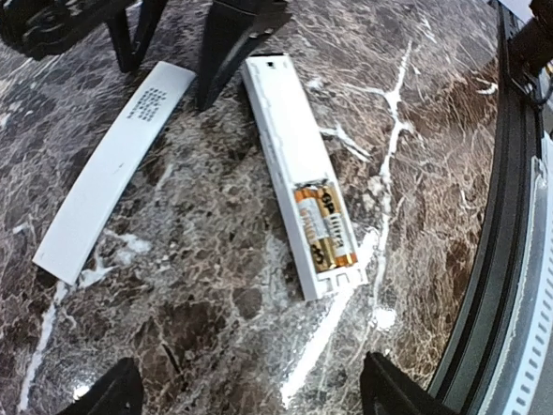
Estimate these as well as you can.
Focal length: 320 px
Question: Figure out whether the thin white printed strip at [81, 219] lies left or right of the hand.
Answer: Confirmed: left.

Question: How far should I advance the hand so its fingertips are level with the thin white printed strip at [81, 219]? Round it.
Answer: Around 3 inches forward.

